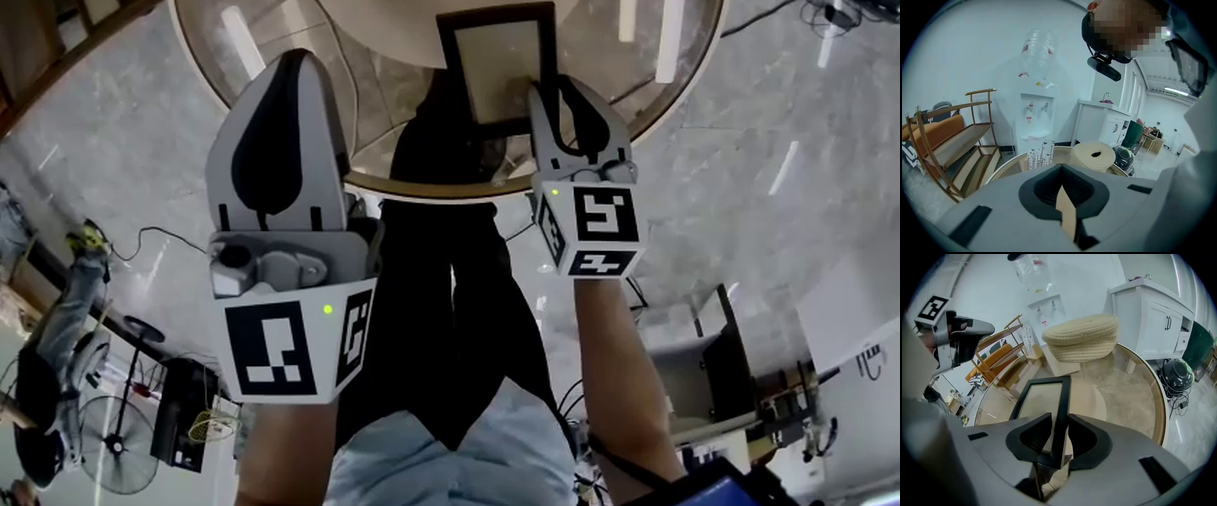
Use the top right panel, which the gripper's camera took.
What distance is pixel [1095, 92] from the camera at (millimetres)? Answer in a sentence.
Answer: Seen from the camera, pixel [1095, 92] lies at a depth of 1203 mm.
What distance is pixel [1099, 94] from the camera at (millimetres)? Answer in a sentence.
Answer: Pixel [1099, 94] is at a depth of 1269 mm.
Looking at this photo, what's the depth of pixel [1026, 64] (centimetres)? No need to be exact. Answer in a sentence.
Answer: From where the picture was taken, pixel [1026, 64] is about 40 cm away.
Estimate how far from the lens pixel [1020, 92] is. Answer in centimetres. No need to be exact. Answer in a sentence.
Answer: Relative to the camera, pixel [1020, 92] sits at a depth of 38 cm.
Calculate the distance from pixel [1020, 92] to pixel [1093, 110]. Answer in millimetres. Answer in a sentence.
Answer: From pixel [1020, 92] to pixel [1093, 110] it is 776 mm.
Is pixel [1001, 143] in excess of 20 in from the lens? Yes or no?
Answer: Yes.
